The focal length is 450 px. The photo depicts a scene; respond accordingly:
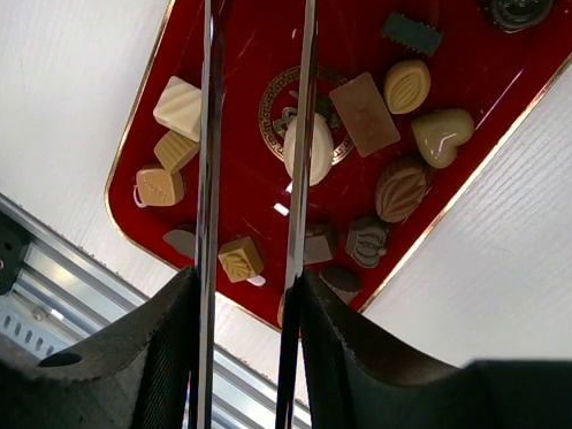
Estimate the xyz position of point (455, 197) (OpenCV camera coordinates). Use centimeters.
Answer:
(8.1, -0.8, 22.1)

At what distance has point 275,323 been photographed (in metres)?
0.274

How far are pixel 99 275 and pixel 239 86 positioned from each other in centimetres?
17.8

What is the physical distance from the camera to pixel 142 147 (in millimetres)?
258

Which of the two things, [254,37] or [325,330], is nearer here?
[325,330]

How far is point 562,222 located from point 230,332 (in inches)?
8.27

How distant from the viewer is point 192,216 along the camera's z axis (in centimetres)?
27.7

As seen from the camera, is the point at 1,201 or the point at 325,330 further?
the point at 1,201

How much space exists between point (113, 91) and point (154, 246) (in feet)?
0.315

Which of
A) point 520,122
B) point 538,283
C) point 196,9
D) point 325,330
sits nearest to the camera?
point 325,330

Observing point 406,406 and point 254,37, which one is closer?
point 406,406

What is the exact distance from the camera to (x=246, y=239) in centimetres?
27.1

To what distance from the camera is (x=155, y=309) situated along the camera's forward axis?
0.101m

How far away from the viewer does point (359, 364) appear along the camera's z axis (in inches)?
2.83

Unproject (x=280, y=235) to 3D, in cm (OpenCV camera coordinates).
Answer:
(-0.4, 1.2, 26.9)

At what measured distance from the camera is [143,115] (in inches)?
9.58

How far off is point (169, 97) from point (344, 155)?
9.6cm

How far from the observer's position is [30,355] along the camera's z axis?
0.374m

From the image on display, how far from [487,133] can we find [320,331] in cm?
15.8

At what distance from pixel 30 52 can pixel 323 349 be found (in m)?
0.269

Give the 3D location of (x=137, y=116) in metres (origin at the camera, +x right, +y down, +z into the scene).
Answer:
(-0.081, -0.053, 0.242)

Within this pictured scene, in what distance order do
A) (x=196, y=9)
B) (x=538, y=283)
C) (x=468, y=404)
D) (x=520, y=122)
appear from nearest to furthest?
(x=468, y=404)
(x=520, y=122)
(x=196, y=9)
(x=538, y=283)

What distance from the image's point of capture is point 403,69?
208 mm
